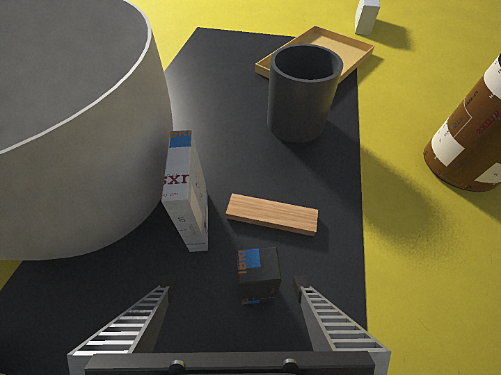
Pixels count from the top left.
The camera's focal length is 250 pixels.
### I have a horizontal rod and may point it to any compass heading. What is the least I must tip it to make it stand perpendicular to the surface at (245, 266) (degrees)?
roughly 90 deg

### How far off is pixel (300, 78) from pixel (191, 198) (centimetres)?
roughly 15.1cm

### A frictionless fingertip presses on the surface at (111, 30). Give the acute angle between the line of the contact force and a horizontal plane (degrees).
roughly 2 deg

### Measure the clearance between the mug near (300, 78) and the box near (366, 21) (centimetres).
roughly 21.9cm

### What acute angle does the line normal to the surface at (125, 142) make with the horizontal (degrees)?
roughly 2 deg

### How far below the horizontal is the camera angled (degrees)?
roughly 55 deg

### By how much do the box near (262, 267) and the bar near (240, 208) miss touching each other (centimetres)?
roughly 4.2cm

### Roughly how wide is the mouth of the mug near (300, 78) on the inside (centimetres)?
roughly 6.2cm

